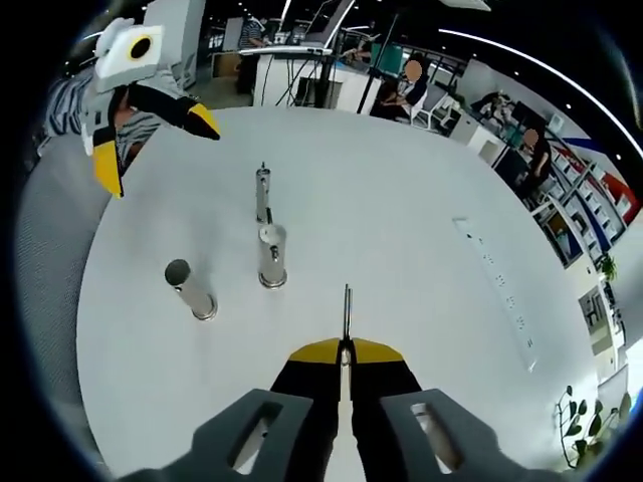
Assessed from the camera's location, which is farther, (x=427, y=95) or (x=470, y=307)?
(x=427, y=95)

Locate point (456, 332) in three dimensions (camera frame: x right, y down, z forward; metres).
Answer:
(0.141, 0.101, 0.202)

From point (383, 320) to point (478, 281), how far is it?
0.589 feet

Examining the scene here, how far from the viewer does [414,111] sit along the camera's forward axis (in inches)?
76.33

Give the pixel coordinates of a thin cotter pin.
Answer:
[347, 311]

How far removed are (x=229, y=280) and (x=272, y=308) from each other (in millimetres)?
49

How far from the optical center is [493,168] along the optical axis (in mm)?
2852

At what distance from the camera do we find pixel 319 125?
1.406 ft

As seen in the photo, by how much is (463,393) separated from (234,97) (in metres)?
3.731

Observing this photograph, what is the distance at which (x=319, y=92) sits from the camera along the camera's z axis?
686 millimetres

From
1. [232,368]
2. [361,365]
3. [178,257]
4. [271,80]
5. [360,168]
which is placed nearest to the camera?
[361,365]

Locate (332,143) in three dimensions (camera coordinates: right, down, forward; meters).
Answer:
(-0.006, -0.201, 0.382)

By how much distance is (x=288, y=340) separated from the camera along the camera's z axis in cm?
16.2

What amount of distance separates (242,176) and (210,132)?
104 millimetres

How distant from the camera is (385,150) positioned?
0.427 m

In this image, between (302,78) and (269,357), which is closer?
(269,357)

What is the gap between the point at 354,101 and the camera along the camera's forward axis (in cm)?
170.7

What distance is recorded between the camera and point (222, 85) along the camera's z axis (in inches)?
111.99
